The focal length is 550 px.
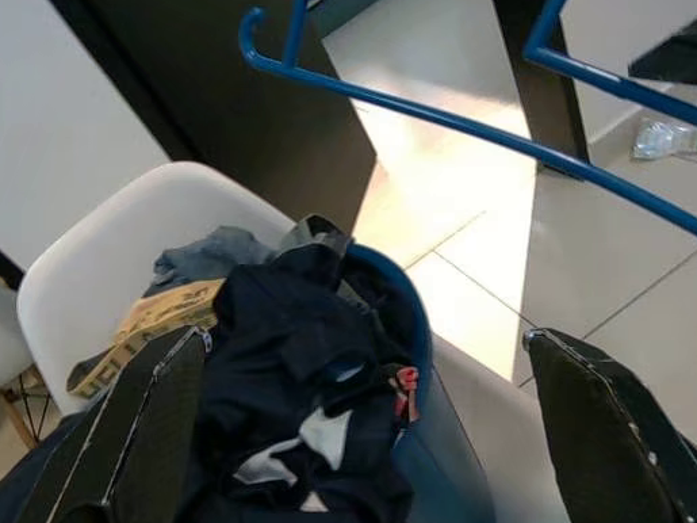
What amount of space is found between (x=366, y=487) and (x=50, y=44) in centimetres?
97.3

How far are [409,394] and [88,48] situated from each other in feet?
3.10

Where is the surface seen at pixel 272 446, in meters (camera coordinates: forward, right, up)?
(0.318, -0.044, -0.107)

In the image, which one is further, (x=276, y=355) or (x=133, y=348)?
(x=133, y=348)

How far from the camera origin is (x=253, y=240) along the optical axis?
532 millimetres

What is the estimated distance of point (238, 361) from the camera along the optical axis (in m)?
0.36

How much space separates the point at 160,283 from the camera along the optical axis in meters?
0.55

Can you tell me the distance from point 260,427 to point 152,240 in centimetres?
37.1

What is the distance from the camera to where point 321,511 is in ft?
0.94

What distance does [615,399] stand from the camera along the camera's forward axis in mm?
83

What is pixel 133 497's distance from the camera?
2.87 inches

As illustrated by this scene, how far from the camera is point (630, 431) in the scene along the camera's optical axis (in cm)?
7.8

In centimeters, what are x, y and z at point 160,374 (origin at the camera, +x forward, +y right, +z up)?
(8.6, -3.0, -1.8)

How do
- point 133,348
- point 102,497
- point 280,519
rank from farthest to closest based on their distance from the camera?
1. point 133,348
2. point 280,519
3. point 102,497

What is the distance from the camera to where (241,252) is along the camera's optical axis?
0.53 m

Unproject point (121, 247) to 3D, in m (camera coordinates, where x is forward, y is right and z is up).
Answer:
(0.630, -0.261, 0.016)

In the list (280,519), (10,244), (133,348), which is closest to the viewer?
(280,519)

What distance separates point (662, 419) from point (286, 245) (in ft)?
1.46

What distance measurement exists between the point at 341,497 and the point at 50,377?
0.42 meters

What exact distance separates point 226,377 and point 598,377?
0.966 feet

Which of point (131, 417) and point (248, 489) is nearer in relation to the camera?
point (131, 417)

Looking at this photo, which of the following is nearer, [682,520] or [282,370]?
[682,520]

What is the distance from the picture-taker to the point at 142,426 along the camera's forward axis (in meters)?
0.08
